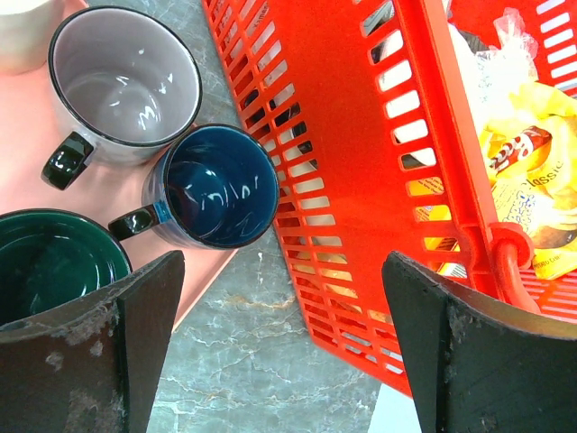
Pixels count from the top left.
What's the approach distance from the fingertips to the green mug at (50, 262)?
The green mug at (50, 262) is 5 centimetres ahead.

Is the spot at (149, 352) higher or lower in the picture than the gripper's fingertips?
The spot at (149, 352) is lower in the picture.

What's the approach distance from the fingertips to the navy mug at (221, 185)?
The navy mug at (221, 185) is 15 centimetres ahead.

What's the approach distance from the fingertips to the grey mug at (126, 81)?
The grey mug at (126, 81) is 18 centimetres ahead.

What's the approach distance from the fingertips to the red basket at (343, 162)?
The red basket at (343, 162) is 10 centimetres ahead.

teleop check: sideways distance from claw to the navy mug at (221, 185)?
I'd say 6 centimetres left.

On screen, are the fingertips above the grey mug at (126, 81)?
No.

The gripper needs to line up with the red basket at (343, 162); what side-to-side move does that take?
It's 4 centimetres right.

